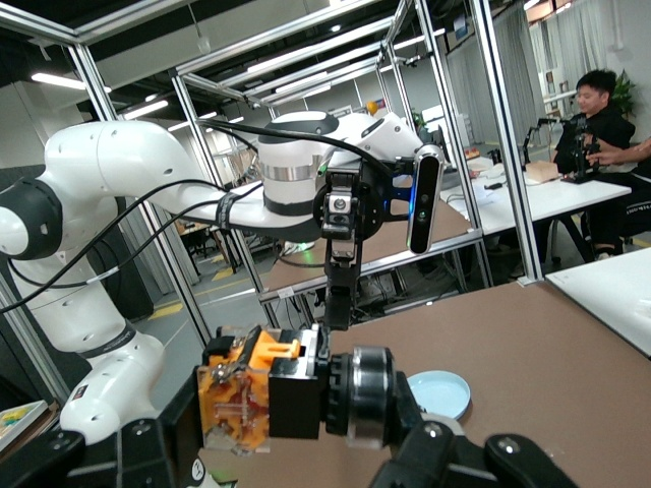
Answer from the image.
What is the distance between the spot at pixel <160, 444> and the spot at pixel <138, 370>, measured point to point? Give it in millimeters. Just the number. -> 648
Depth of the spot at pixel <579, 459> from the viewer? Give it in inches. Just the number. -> 26.7
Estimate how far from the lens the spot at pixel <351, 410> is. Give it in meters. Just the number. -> 0.132
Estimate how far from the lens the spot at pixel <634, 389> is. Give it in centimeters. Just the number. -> 77.5
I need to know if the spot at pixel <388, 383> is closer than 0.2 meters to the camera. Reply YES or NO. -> YES.
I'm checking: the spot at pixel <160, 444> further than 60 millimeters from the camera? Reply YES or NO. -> YES.
